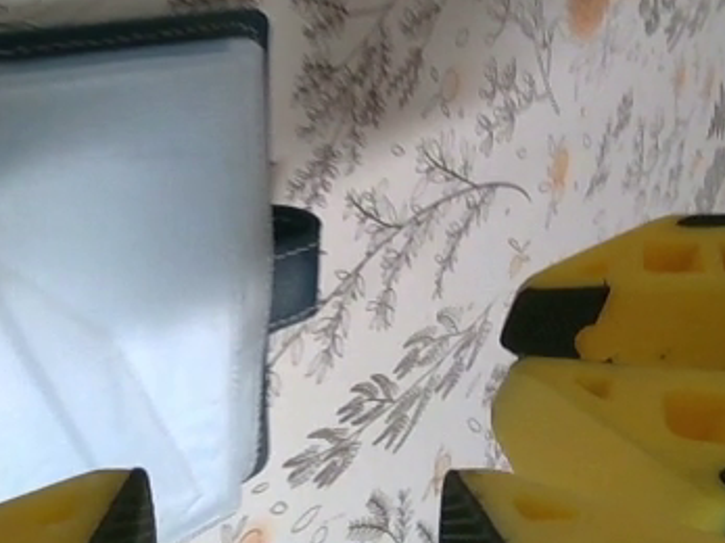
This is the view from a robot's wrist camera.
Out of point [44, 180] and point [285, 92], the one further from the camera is point [285, 92].
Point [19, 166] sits 11.1 cm from the camera.
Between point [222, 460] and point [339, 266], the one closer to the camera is point [222, 460].
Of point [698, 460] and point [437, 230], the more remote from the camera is point [437, 230].
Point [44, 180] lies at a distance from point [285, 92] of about 6.7 cm.
